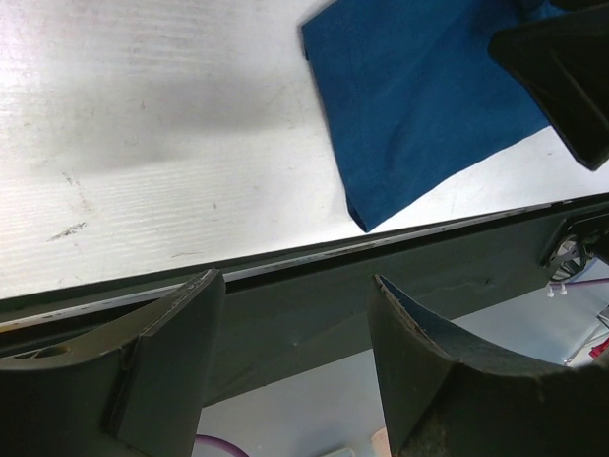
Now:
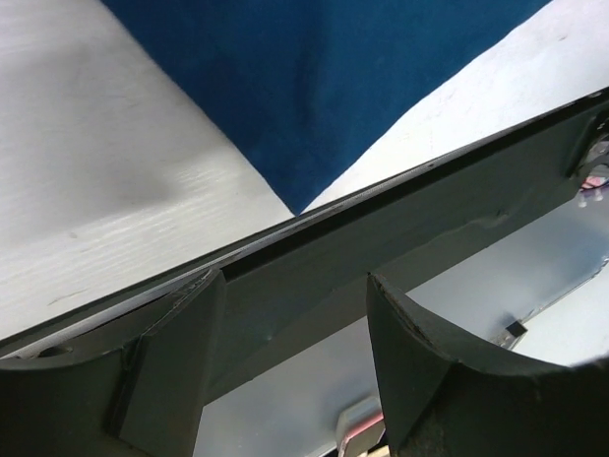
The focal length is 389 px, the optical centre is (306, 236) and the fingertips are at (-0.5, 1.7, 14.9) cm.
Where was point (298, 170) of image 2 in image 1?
[374, 200]
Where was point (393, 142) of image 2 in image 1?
[430, 199]
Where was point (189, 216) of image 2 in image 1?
[287, 215]
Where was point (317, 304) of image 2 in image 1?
[337, 324]
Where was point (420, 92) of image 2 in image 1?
[458, 166]
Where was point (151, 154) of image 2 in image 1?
[286, 162]
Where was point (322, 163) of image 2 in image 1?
[390, 199]
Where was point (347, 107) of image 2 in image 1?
[414, 165]
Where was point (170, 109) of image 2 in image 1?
[311, 135]
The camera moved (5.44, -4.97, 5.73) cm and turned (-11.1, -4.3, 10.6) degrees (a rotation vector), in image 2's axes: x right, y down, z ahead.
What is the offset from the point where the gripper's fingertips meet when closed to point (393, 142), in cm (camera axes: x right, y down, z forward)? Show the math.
Same point in image 1: (430, 199)
Lens distortion: small
Without the rotation = (430, 199) rotated by (11.1, 4.3, -10.6) degrees = (452, 92)
Shift in x = 452 - 393 = 59 px
Pixels from centre = 452 - 306 = 146 px
Depth = (focal length · move right - pixels from centre · move ahead) / shift = (389 · 5.44 - 146 · 5.73) / 59 = (2116.16 - 836.58) / 59 = 1279.58 / 59 = 21.7 cm
Right of the camera = (x - centre x) · depth / focal length = (393 - 306) · 21.7 / 389 = 4.9 cm
Down from the camera = (y - centre y) · depth / focal length = (142 - 236) · 21.7 / 389 = -5.2 cm
Offset = (right, down, depth) - fingertips = (4.9, -5.2, 21.7) - (-0.5, 1.7, 14.9) = (5.4, -6.9, 6.8) cm
Between the fingers? no
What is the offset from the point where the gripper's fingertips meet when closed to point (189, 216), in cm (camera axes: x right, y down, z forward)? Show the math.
Same point in image 1: (287, 215)
Lens distortion: small
Without the rotation = (287, 215) rotated by (11.1, 4.3, -10.6) degrees = (305, 139)
Shift in x = 305 - 189 = 116 px
Pixels from centre = 305 - 306 = -1 px
Depth = (focal length · move right - pixels from centre · move ahead) / shift = (389 · 5.44 - (-1) · 5.73) / 116 = (2116.16 - (-5.73)) / 116 = 2121.89 / 116 = 18.3 cm
Right of the camera = (x - centre x) · depth / focal length = (189 - 306) · 18.3 / 389 = -5.5 cm
Down from the camera = (y - centre y) · depth / focal length = (216 - 236) · 18.3 / 389 = -0.9 cm
Offset = (right, down, depth) - fingertips = (-5.5, -0.9, 18.3) - (-0.5, 1.7, 14.9) = (-5.0, -2.6, 3.4) cm
Between the fingers? no
